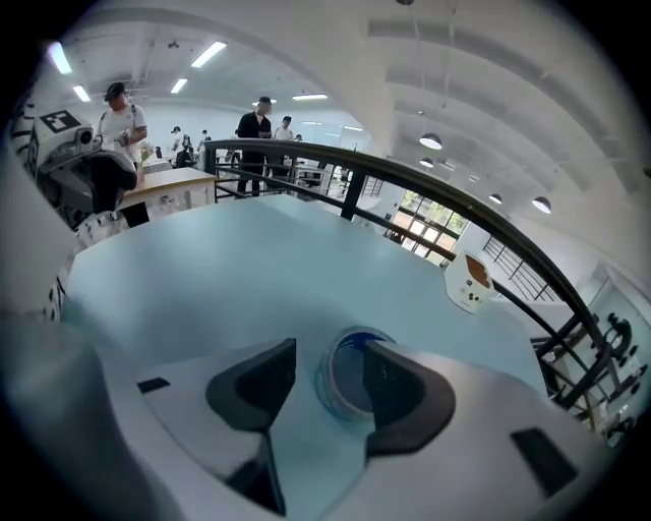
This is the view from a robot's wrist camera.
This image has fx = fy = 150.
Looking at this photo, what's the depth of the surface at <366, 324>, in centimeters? approximately 22.4 centimeters
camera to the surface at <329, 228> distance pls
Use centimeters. approximately 48.4 centimeters
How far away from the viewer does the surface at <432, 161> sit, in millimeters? approximately 4175 millimeters
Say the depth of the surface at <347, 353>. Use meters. approximately 0.171 meters
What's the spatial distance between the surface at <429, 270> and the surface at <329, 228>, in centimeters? approximately 34.8 centimeters
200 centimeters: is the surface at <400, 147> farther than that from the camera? yes
